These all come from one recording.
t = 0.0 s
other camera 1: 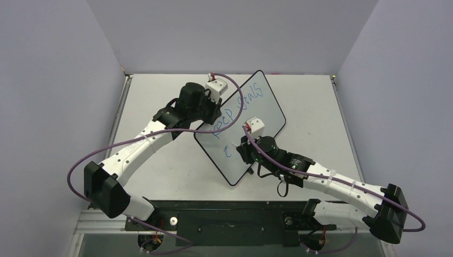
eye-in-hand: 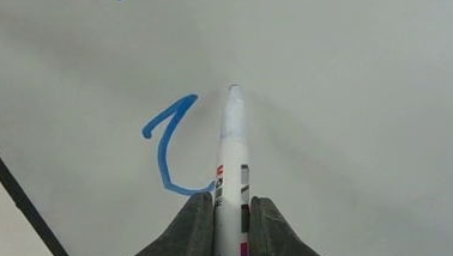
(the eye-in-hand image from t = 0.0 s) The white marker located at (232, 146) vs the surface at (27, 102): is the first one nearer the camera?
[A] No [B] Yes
B

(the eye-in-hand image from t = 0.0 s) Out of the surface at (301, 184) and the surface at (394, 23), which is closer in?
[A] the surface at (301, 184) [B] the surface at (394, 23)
B

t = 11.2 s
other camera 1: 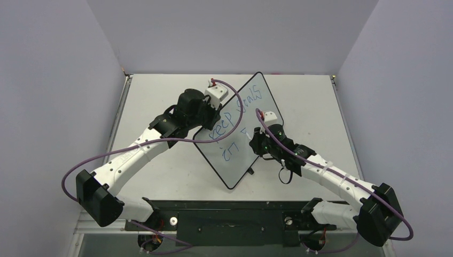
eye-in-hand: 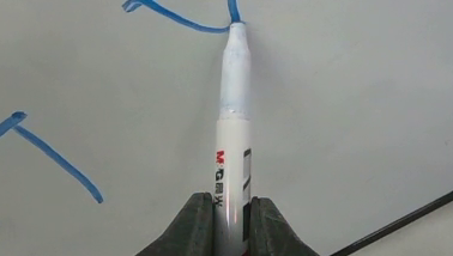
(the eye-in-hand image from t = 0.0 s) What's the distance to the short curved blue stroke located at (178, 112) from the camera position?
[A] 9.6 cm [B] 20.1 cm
B

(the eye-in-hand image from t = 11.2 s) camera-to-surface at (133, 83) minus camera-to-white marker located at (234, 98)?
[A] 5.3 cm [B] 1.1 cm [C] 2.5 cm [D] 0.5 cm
C

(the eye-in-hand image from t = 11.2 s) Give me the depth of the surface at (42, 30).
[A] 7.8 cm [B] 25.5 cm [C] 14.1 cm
C

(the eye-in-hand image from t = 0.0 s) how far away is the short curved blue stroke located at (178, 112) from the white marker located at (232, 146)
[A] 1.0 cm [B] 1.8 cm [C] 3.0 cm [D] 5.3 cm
D

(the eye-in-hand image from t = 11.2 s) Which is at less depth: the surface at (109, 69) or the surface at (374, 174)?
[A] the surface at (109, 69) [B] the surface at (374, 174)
A

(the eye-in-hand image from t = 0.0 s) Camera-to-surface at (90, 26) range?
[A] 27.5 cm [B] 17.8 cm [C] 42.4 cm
B

